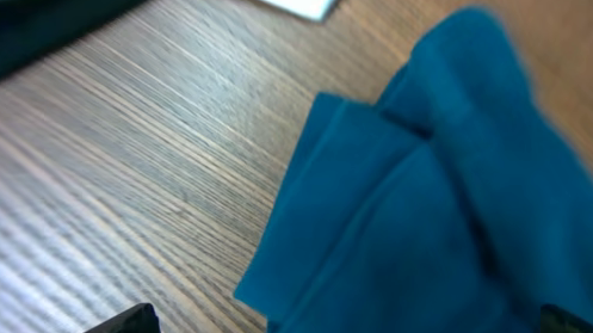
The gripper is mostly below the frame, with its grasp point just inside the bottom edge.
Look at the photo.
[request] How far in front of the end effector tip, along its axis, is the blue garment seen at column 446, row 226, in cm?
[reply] 7.6 cm
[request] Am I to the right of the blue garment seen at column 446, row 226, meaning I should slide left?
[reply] no
